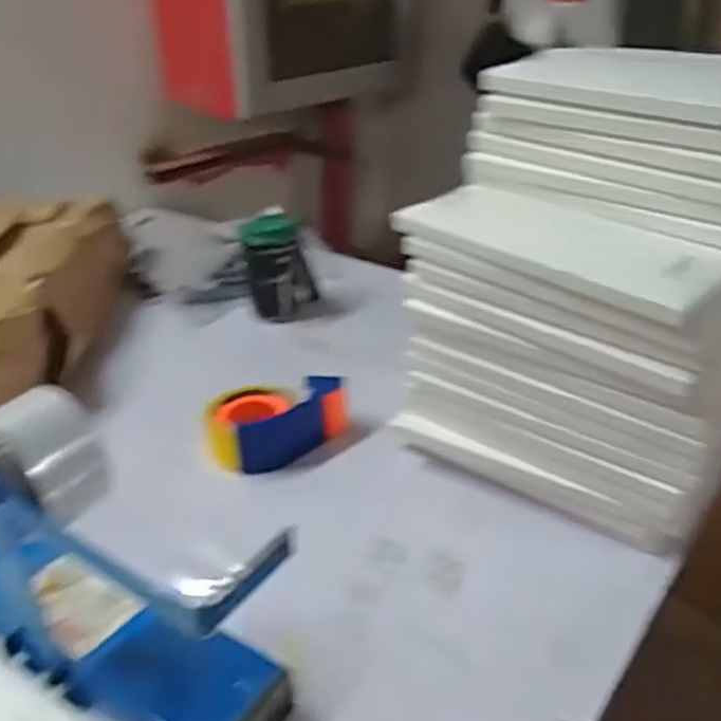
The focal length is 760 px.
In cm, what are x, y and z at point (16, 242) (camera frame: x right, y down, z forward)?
(-43.7, -15.1, 97.8)

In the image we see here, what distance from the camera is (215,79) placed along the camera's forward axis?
5.070 feet

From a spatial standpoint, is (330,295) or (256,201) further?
(256,201)

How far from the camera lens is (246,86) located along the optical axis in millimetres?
1401

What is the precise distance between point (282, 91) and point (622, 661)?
1.215 metres

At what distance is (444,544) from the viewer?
0.685m

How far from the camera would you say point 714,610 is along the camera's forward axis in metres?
1.310

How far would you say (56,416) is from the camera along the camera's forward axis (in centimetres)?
50.7

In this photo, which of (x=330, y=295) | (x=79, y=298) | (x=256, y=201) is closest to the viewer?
(x=79, y=298)

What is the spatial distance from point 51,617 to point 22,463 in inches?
6.36

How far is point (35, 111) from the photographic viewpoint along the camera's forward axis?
50.78 inches

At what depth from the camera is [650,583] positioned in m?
0.632

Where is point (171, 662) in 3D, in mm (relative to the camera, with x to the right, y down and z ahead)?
(-131, 211, 544)

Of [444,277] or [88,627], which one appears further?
[444,277]

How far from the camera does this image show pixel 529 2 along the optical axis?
154.1cm

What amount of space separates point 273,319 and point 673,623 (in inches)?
35.62

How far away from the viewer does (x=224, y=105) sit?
1556mm

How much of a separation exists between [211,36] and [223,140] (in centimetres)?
20.4

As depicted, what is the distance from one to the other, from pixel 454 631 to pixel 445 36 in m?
1.453

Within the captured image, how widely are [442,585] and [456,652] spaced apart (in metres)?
0.064

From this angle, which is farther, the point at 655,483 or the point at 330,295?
the point at 330,295

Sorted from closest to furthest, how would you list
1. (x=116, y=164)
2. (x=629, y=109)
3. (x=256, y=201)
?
(x=629, y=109) → (x=116, y=164) → (x=256, y=201)

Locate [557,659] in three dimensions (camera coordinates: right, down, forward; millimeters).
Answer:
(152, 229, 585)
